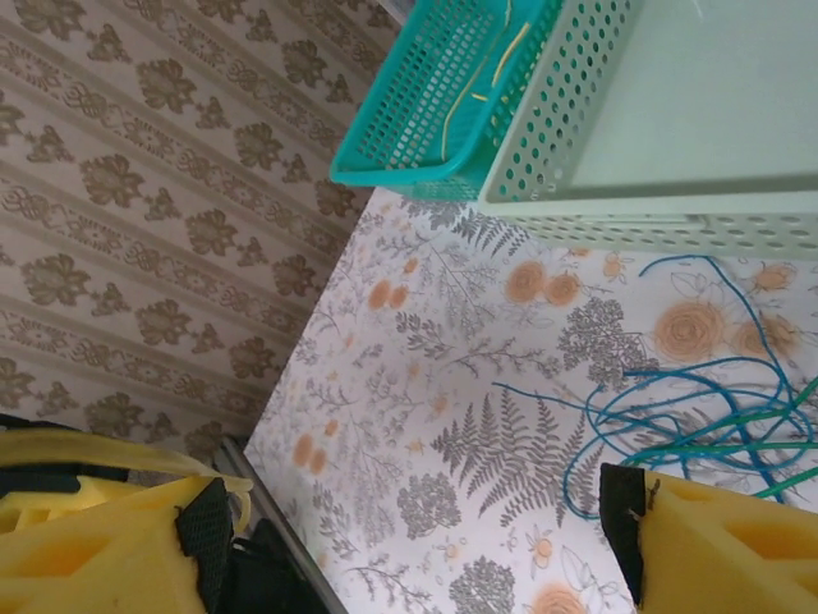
Query: Please say which way the white basket at [757, 216] must be moved horizontally for it to be centred in this photo. Answer in JSON.
Result: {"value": "left"}
Query: what's the camera-frame offset from the white basket at [757, 216] to the floral table cover at [413, 473] (left/right, up/down, forward/back)? Give it in mm. Count left and down and forward as positive. Answer in JSON.
Result: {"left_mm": 173, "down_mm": 191, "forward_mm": 185}
